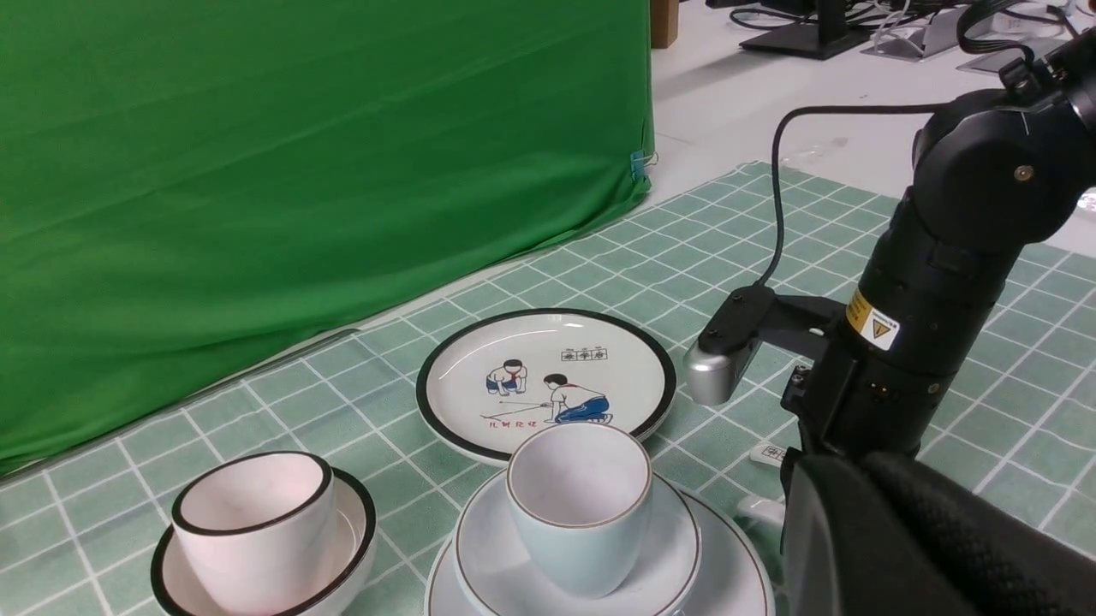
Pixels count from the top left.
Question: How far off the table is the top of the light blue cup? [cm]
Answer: 8.7 cm

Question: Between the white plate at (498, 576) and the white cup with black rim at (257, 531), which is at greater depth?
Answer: the white plate

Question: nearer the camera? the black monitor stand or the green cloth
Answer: the green cloth

